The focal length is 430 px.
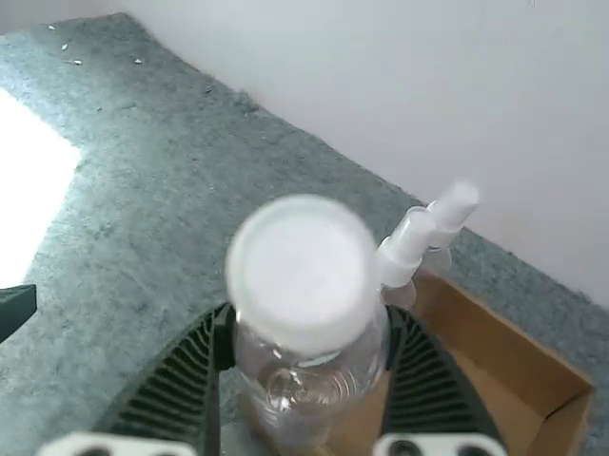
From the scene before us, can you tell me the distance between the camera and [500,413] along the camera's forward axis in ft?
1.005

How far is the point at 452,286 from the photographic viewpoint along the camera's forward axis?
314 millimetres

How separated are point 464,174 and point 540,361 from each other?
202 millimetres

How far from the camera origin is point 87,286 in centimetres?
30.0

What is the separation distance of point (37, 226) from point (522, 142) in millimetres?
408

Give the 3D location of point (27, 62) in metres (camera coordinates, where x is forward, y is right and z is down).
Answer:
(0.464, -0.310, -0.181)

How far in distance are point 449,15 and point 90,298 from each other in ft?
1.184

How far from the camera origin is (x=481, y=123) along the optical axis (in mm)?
399

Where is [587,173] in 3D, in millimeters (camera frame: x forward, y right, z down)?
(366, 233, -47)

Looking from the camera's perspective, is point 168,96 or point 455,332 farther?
point 168,96

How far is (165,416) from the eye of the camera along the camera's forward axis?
0.277 feet

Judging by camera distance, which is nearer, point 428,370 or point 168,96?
point 428,370

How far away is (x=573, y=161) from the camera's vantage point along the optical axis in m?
0.368

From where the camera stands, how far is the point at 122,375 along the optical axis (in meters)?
0.265

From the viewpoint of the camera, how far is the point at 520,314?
1.259 feet

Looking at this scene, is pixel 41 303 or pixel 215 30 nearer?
pixel 41 303

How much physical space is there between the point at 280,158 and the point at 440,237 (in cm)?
23.2
